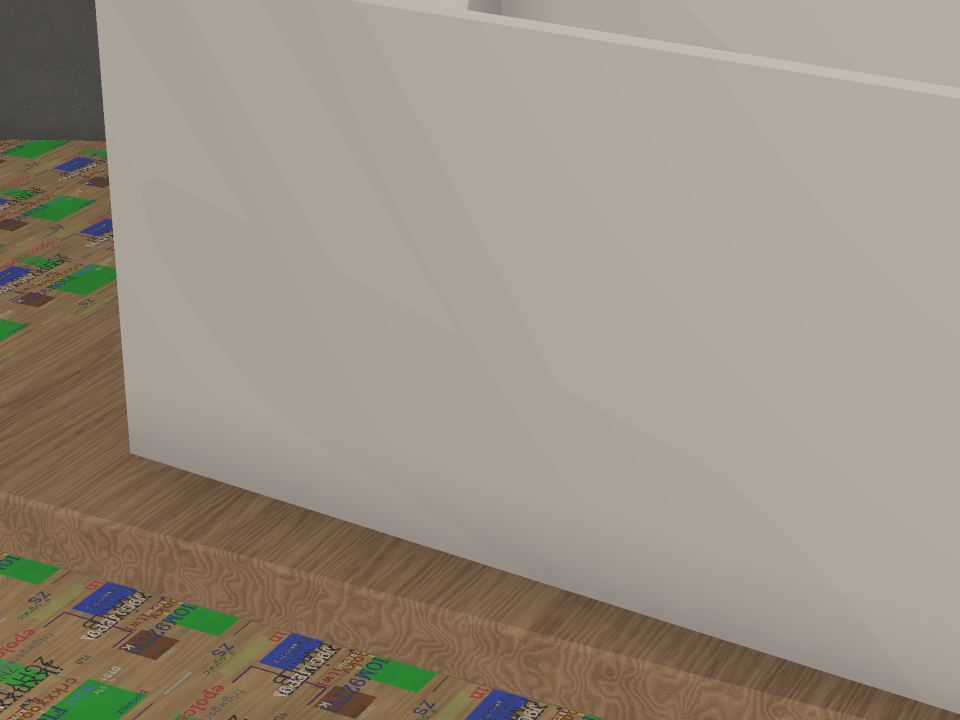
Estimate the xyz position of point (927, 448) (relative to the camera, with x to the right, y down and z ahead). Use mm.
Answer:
(151, 30, 703)

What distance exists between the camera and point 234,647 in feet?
7.09

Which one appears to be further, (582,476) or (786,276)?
(582,476)

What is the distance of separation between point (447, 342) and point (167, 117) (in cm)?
15.1

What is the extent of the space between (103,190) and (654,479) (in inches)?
111.23

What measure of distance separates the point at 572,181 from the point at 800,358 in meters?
0.10

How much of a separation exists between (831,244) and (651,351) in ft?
0.28

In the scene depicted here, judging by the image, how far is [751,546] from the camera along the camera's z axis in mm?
757

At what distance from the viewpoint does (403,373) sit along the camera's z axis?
0.82m

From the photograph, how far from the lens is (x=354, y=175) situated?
2.623ft

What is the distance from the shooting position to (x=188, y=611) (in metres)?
2.23

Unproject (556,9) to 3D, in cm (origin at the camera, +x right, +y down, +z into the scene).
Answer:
(3.9, -17.9, 106.6)

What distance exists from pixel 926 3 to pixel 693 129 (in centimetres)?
29.1

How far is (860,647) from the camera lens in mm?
746

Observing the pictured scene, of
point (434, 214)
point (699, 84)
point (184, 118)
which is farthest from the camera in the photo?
point (184, 118)

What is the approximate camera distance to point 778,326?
0.72 meters

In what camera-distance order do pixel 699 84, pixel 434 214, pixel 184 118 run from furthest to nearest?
1. pixel 184 118
2. pixel 434 214
3. pixel 699 84

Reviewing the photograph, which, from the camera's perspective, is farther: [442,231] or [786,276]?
[442,231]

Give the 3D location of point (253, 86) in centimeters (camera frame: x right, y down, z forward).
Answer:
(-8.8, -10.6, 81.2)

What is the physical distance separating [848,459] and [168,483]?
1.032 ft

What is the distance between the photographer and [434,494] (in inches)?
32.79

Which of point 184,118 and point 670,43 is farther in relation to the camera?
point 184,118

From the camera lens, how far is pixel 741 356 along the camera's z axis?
73.1 cm
